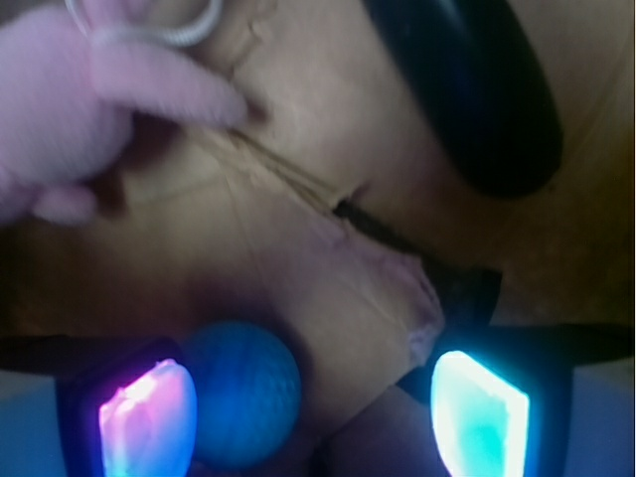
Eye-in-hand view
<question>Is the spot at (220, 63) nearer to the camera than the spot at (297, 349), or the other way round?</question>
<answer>The spot at (220, 63).</answer>
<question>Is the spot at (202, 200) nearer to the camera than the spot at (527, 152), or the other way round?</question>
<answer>The spot at (527, 152).</answer>
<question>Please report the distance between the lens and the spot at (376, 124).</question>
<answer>Approximately 8.7 centimetres.</answer>
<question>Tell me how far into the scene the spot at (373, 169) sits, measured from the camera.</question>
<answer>Approximately 9.1 centimetres.</answer>
